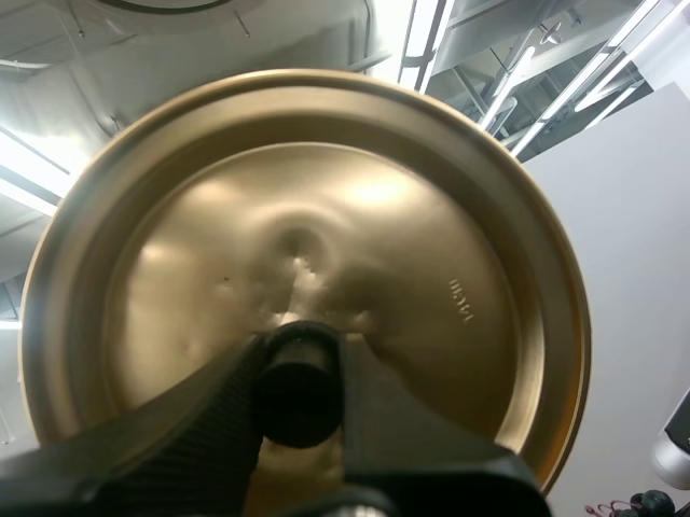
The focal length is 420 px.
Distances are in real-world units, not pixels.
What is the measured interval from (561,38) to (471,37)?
1.026 metres

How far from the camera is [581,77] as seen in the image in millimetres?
4157

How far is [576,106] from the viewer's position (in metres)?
4.815

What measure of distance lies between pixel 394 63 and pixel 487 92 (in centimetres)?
285.6

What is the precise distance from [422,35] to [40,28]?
1.684m

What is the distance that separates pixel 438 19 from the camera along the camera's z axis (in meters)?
2.056

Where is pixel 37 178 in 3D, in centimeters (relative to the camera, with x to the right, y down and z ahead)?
(-133.1, -33.5, 175.0)

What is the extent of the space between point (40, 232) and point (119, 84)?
109.6cm

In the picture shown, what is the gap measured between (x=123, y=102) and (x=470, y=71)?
381.6cm

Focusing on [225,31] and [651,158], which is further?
[225,31]

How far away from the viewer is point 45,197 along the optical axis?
6.116ft

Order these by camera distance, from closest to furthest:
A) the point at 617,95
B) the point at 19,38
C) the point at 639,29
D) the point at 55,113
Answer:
the point at 19,38 < the point at 55,113 < the point at 639,29 < the point at 617,95

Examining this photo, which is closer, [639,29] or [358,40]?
[358,40]

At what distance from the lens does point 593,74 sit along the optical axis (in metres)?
4.204

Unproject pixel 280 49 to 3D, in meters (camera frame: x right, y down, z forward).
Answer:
(-0.359, -1.045, 2.085)

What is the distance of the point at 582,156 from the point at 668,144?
14.3 centimetres

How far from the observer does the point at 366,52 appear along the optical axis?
234.9cm

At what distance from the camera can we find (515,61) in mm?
3728

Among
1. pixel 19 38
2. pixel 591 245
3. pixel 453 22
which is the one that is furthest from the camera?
pixel 453 22

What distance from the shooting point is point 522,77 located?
402.1cm

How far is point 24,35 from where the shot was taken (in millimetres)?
1615

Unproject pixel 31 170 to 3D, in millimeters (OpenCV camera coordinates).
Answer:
(-1319, -358, 1705)

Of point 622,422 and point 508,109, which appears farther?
point 508,109
